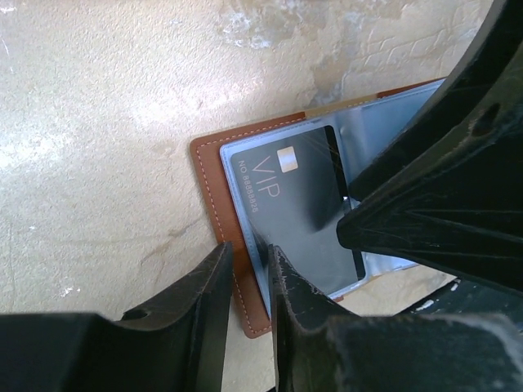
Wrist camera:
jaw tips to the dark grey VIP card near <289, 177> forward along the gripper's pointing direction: 2.9 centimetres
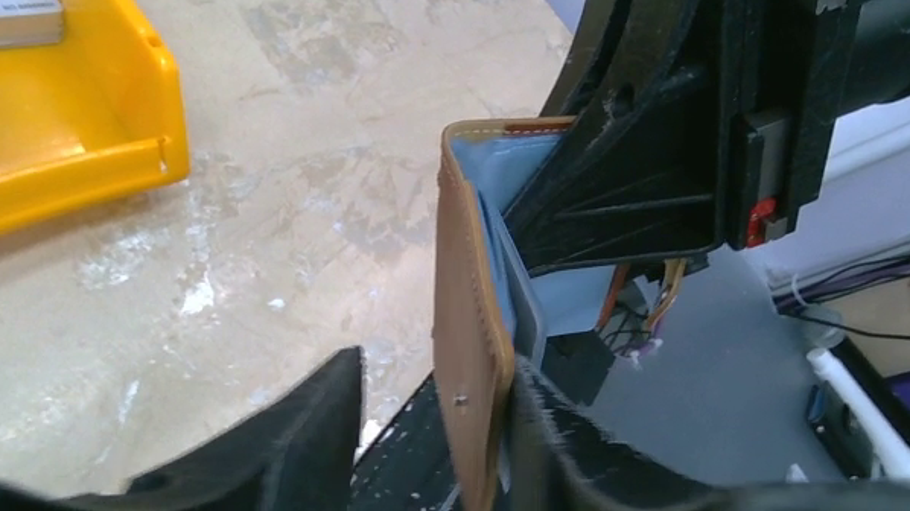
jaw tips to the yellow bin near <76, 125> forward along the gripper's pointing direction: 20.9 centimetres
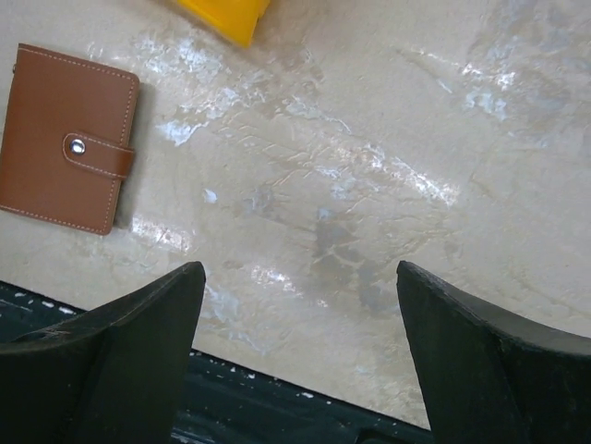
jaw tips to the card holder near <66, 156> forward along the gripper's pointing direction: 9.4 centimetres
